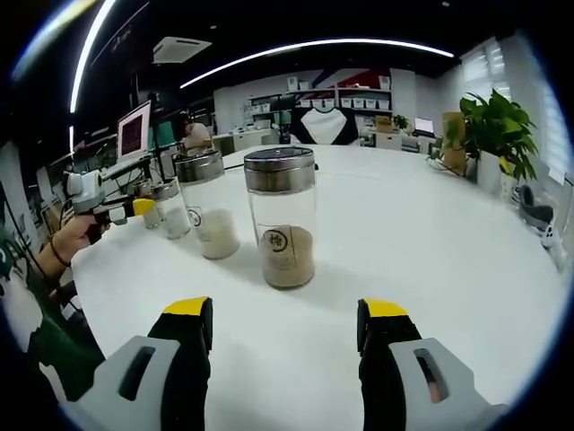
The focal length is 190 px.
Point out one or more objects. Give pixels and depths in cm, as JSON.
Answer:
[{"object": "monitor", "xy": [132, 131], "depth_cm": 59.2}]

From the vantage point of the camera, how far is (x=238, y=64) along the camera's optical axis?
4002 mm

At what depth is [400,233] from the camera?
23.3cm

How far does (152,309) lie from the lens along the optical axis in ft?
0.472

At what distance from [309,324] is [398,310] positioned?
7.7cm

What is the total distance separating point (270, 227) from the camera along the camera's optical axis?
0.465ft

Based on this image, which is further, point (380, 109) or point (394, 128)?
point (380, 109)

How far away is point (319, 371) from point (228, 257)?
0.165m

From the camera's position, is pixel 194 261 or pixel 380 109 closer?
pixel 194 261

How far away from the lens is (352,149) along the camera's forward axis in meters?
0.882

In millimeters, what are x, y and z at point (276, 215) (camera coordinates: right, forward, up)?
(-6, 136, 0)

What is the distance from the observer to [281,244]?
5.78 inches

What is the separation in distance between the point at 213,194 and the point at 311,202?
105 millimetres

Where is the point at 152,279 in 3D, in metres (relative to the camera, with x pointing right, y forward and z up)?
(-0.164, 0.183, -0.080)

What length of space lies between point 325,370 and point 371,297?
0.081 m

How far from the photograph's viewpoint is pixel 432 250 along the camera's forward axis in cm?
19.0

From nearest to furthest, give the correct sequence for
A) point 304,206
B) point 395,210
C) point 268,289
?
point 304,206 → point 268,289 → point 395,210

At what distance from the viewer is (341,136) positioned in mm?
1147
